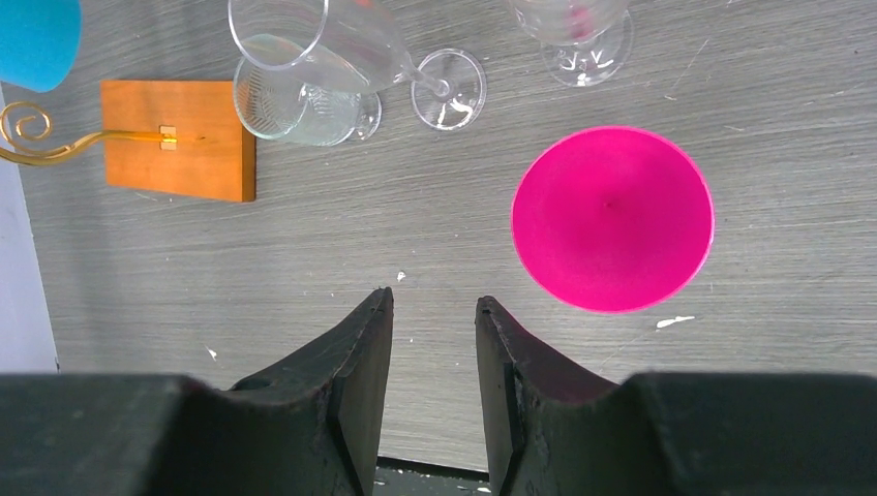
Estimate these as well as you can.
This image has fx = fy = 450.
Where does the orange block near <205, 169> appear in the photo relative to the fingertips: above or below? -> Above
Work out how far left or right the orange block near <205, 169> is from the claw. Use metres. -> Left: 0.247 metres
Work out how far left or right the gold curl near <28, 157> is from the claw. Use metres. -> Left: 0.343 metres
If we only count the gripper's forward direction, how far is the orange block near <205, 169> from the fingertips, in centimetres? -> 27.9 centimetres
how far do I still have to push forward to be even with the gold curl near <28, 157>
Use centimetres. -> 21.1 centimetres
